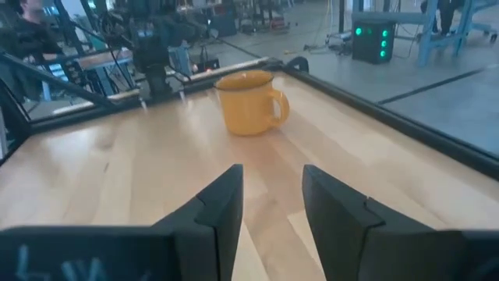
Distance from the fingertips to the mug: 327mm.
